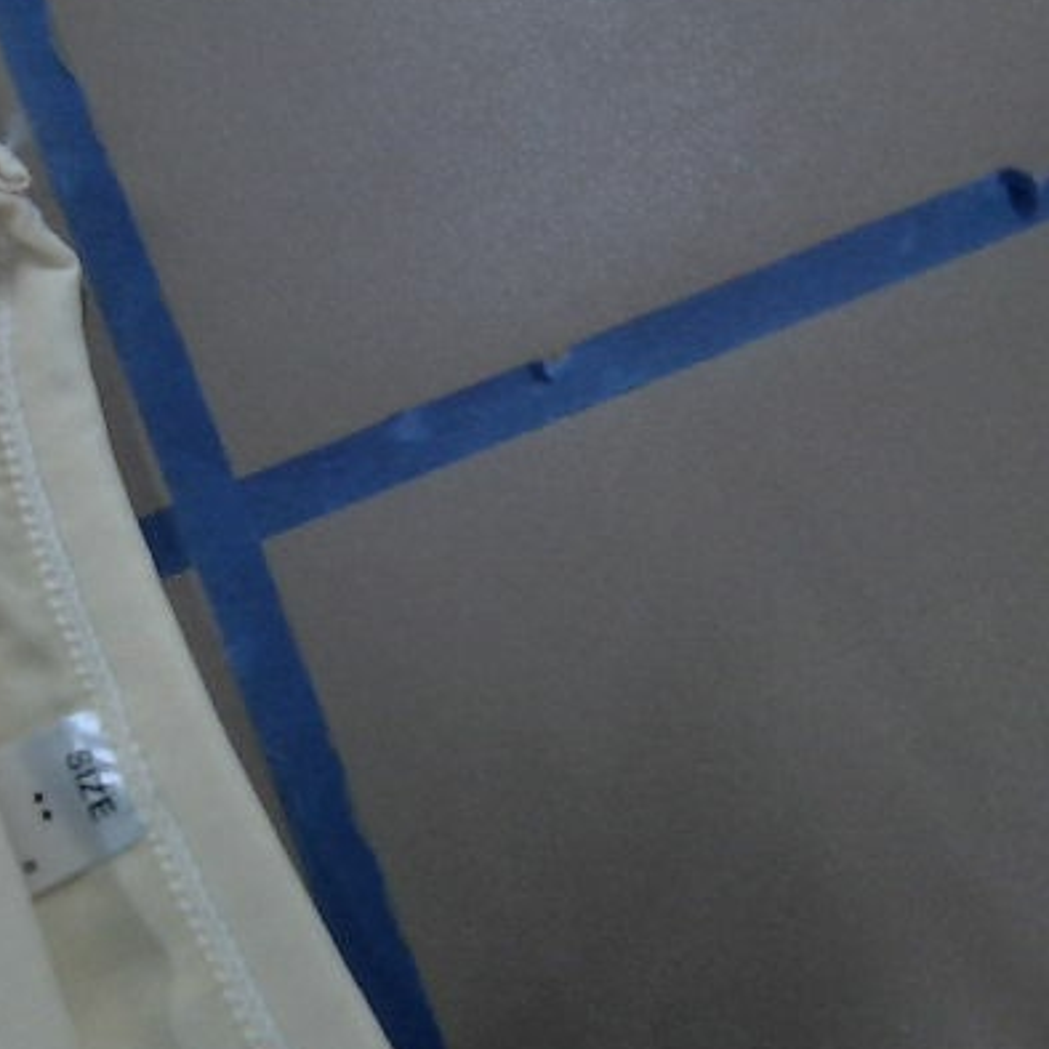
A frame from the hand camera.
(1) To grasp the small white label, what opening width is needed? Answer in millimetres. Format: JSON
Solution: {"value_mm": 18}
